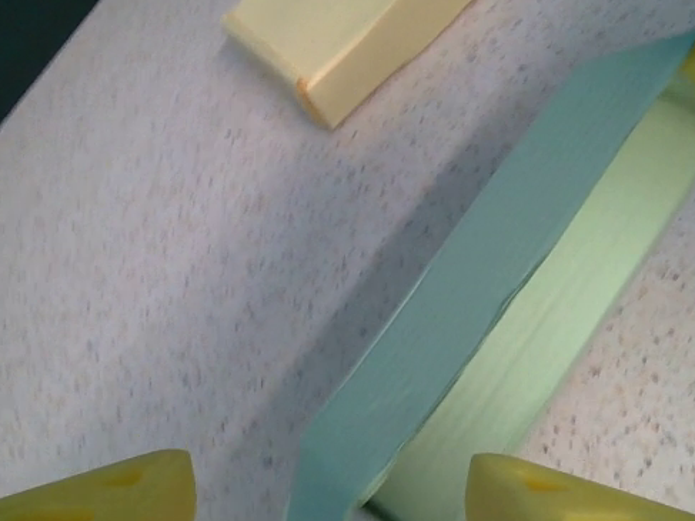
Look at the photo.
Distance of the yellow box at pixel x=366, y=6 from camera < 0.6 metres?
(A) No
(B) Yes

B

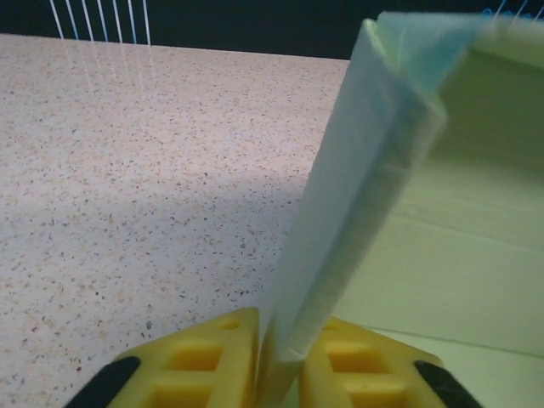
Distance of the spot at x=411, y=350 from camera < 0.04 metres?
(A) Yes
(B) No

B

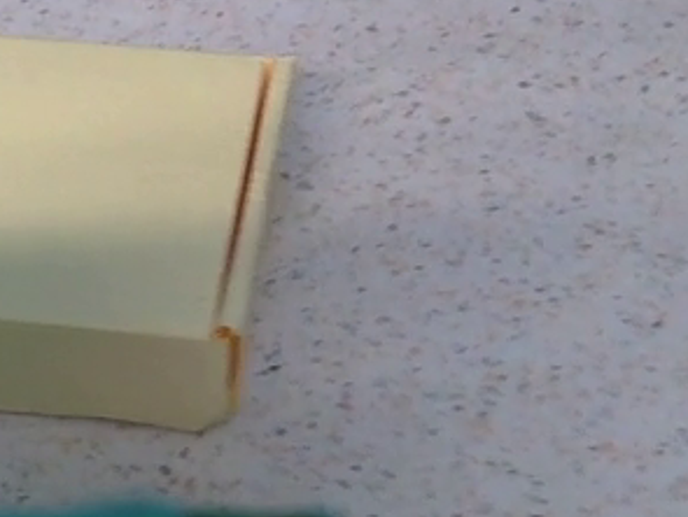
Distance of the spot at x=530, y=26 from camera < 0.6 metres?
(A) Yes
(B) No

A

